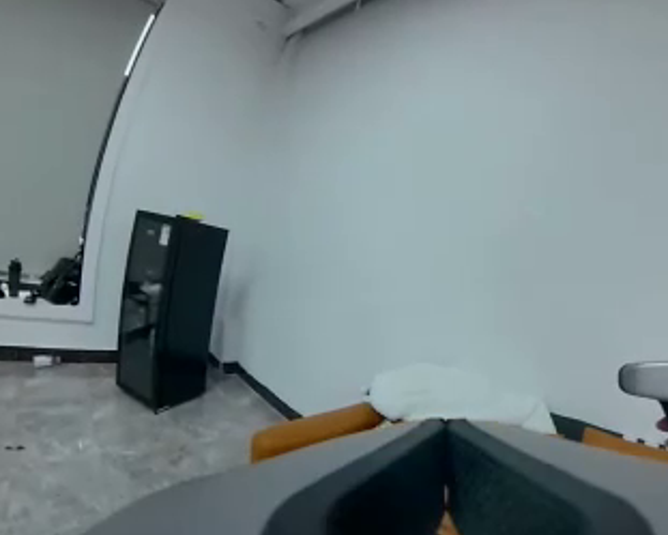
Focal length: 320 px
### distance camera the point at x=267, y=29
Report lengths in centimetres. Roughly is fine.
approx. 239 centimetres

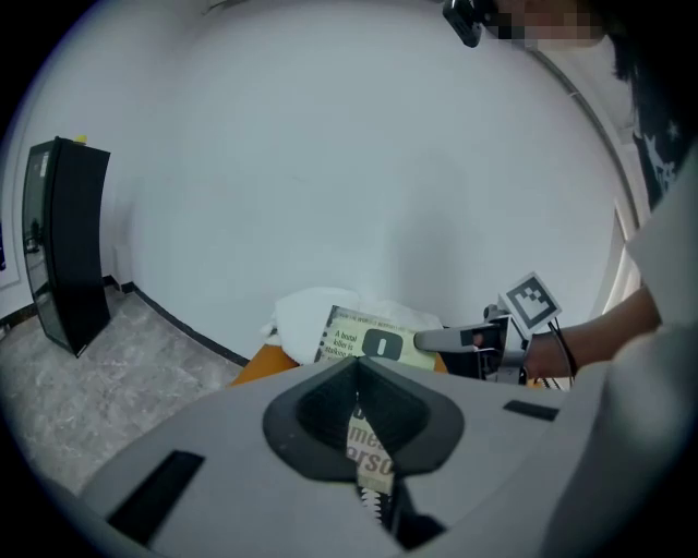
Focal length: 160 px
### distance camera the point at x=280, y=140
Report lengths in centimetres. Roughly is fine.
approx. 45 centimetres

